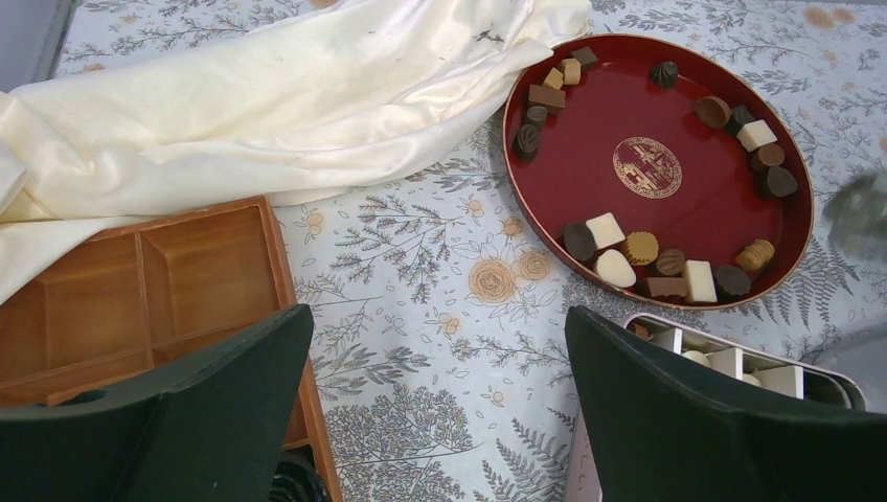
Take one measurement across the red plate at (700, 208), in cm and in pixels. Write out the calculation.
Actual span ≈ 29.7 cm
Opposite edges: (506, 108), (808, 238)
Span in the image = √((808 - 506)² + (238 - 108)²) = 329 px
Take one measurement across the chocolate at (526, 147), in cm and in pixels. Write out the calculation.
Actual span ≈ 3.5 cm
Opposite edges: (526, 124), (526, 161)
Span in the image = 161 - 124 = 37 px
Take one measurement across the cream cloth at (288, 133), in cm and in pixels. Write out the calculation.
Actual span ≈ 14.3 cm
Opposite edges: (256, 30), (309, 200)
Span in the image = √((309 - 256)² + (200 - 30)²) = 178 px
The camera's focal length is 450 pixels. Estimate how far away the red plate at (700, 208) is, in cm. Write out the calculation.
Distance = focal length · actual span / span in the image = 450 · 29.7 / 329 = 40.6 cm
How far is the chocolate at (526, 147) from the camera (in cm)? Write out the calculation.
Distance = focal length · actual span / span in the image = 450 · 3.5 / 37 = 42.6 cm
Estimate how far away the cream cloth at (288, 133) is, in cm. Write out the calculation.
Distance = focal length · actual span / span in the image = 450 · 14.3 / 178 = 36.2 cm
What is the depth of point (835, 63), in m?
0.538
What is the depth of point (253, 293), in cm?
34.3
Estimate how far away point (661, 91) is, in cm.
47.8
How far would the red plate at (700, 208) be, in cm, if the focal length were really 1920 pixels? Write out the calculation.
Distance = focal length · actual span / span in the image = 1920 · 29.7 / 329 = 173.3 cm
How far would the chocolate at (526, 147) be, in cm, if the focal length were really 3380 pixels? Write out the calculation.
Distance = focal length · actual span / span in the image = 3380 · 3.5 / 37 = 319.7 cm
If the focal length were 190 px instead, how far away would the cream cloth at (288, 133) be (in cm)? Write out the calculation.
Distance = focal length · actual span / span in the image = 190 · 14.3 / 178 = 15.3 cm
